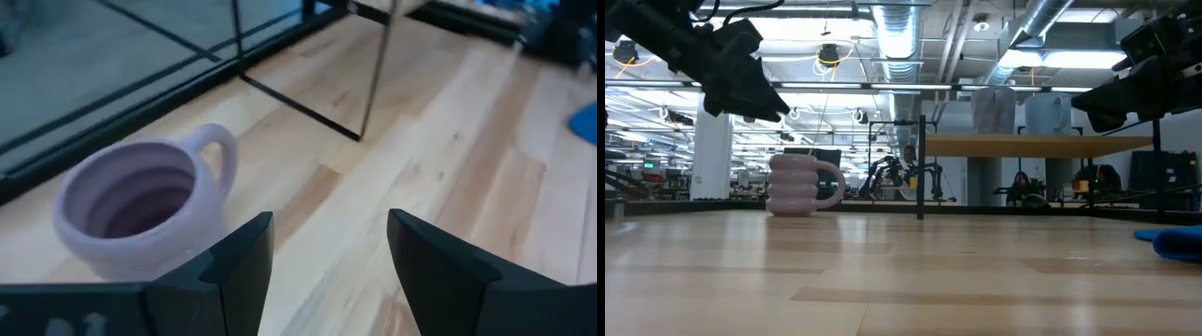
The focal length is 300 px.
Could you tell me how far to the left or right the lilac purple mug near (140, 200) is from the fingers?
A: left 126 millimeters B: right 126 millimeters
=> A
distance camera the lilac purple mug near (140, 200)
A: 375 millimeters B: 216 millimeters C: 125 millimeters
=> B
